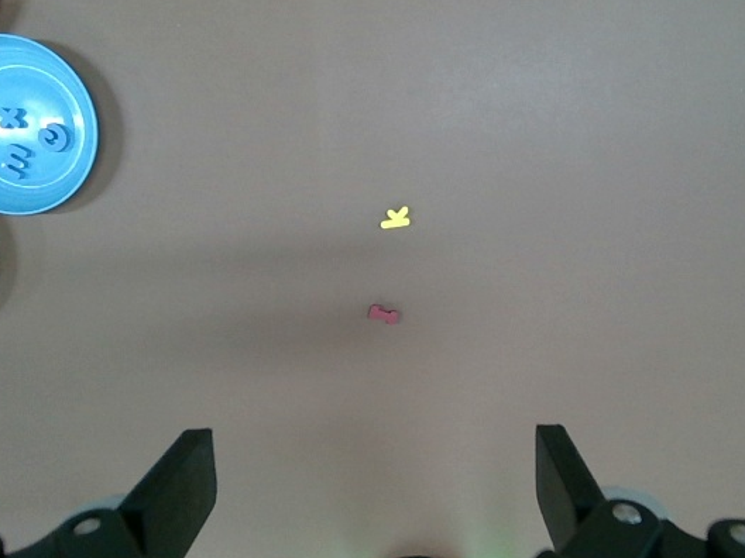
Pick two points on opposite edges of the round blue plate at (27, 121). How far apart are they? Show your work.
Actual size ≈ 19.3 cm
Edge pixels: (26, 40), (26, 213)
Apparent size = 213 − 40 = 173 px
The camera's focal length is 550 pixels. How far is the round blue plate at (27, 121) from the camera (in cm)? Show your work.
Depth = focal length × actual size ÷ apparent size = 550 × 19.3 ÷ 173 = 61.4 cm
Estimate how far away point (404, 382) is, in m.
0.666
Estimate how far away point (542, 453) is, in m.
0.140
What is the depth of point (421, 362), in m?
0.661
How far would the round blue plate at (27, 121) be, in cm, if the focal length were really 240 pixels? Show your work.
Depth = focal length × actual size ÷ apparent size = 240 × 19.3 ÷ 173 = 26.8 cm
